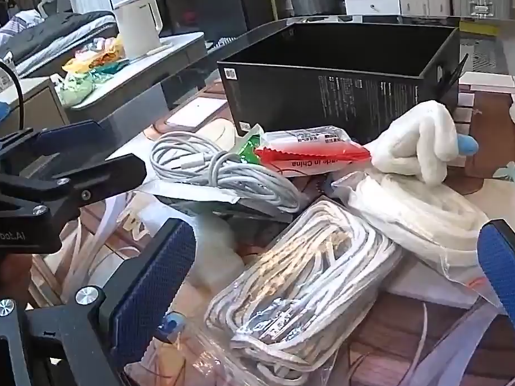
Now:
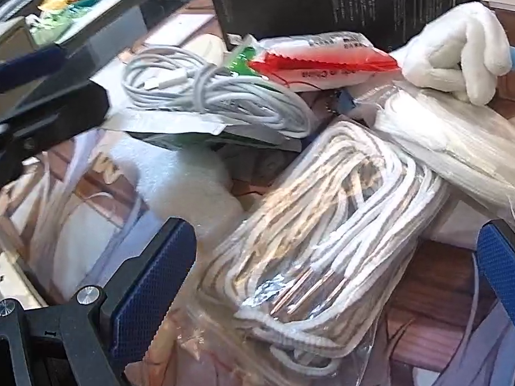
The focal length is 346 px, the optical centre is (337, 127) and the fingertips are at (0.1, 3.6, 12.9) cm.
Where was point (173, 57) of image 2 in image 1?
[192, 141]
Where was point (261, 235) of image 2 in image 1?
[256, 282]
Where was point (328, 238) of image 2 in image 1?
[306, 286]
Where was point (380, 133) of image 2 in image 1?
[351, 209]
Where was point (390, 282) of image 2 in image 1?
[352, 321]
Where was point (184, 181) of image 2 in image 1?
[199, 239]
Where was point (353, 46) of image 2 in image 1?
[333, 141]
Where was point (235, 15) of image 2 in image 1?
[244, 106]
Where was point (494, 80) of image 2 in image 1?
[444, 165]
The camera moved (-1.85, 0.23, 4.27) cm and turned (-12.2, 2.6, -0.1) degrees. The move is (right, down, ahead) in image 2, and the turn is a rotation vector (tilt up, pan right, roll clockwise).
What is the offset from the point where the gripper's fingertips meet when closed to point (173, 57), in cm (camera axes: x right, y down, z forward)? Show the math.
In image 1: (192, 141)
Lens distortion: too large to triangulate
Estimated depth ≈ 17.5 cm
Right of the camera ≈ -9.2 cm
Down from the camera ≈ -3.9 cm
Offset = (right, down, depth) − fingertips = (-9.2, -3.9, 17.5) − (0.1, 3.6, 12.9) = (-9.3, -7.5, 4.6) cm
Between the fingers? no
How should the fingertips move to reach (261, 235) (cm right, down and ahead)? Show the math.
In image 1: (256, 282)
Lens distortion: too large to triangulate
Estimated depth ≈ 11.4 cm
Right of the camera ≈ -2.6 cm
Down from the camera ≈ 3.7 cm
Offset = (right, down, depth) − fingertips = (-2.6, 3.7, 11.4) − (0.1, 3.6, 12.9) = (-2.7, 0.1, -1.5) cm
Between the fingers? maybe
